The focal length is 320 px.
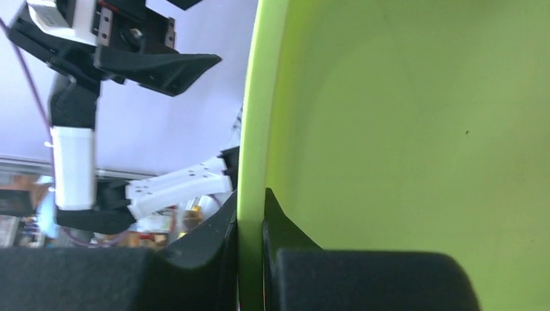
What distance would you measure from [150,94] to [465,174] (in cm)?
79.1

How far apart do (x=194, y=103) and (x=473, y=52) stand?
796mm

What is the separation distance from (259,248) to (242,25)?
824mm

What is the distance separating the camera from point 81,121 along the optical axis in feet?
1.461

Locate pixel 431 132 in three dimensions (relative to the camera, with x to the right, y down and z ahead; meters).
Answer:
(0.085, -0.012, 0.175)

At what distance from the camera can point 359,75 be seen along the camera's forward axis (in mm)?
163

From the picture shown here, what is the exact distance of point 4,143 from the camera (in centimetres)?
72.3

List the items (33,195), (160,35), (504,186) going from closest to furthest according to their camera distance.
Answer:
(504,186), (160,35), (33,195)

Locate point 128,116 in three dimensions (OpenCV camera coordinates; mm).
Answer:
(-387, -103, 829)

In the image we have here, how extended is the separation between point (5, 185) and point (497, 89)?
100.5 cm

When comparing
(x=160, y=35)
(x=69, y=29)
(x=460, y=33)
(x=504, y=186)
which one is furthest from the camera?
(x=160, y=35)

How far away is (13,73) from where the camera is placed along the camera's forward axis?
65.0 centimetres

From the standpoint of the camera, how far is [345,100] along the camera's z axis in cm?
16.4

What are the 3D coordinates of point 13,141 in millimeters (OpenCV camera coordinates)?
(-616, -34, 728)

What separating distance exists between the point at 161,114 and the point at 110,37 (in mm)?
541

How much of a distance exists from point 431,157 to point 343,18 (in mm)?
89

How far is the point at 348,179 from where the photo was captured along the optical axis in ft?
0.562

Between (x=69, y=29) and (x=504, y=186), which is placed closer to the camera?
(x=504, y=186)

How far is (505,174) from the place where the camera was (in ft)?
0.608

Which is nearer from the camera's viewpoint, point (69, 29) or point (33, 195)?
point (69, 29)

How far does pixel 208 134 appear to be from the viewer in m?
0.965

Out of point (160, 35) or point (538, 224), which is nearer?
point (538, 224)

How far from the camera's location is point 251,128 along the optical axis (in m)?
0.098
